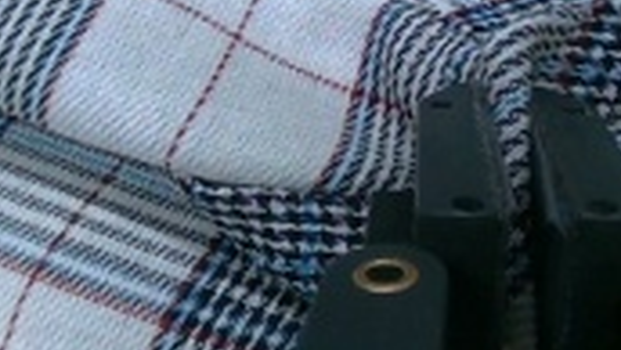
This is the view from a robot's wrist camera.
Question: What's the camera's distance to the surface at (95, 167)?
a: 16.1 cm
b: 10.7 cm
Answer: b

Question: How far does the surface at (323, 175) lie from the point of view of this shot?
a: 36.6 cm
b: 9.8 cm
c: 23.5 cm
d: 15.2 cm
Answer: b

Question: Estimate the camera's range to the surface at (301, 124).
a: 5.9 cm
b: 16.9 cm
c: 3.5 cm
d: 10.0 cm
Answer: d

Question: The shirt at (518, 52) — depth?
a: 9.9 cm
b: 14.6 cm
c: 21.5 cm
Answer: a

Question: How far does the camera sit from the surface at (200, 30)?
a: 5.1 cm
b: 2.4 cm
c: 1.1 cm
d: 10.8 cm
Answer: d

